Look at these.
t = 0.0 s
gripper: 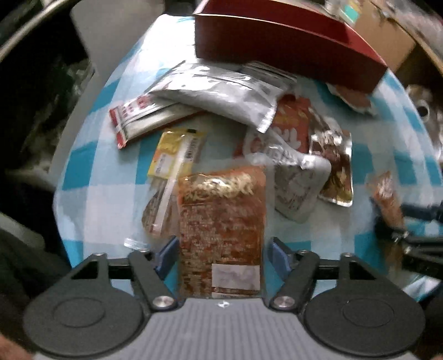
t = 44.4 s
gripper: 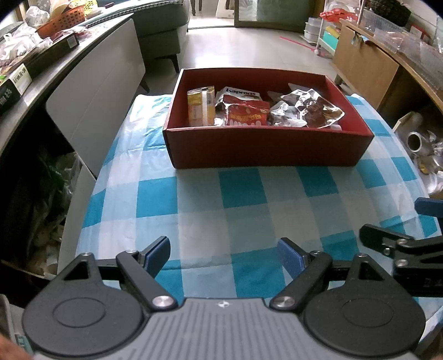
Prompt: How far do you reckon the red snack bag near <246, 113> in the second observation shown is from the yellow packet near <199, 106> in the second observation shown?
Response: 7.0 cm or so.

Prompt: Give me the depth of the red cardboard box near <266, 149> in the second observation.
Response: 25.0 cm, roughly.

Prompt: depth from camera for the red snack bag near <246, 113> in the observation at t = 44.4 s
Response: I'd estimate 28.5 cm.

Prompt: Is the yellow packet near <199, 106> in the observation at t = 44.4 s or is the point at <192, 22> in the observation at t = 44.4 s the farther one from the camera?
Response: The point at <192, 22> in the observation at t = 44.4 s is deeper.

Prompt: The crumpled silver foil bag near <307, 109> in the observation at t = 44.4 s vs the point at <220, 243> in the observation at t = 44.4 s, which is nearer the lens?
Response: The point at <220, 243> in the observation at t = 44.4 s is closer to the camera.

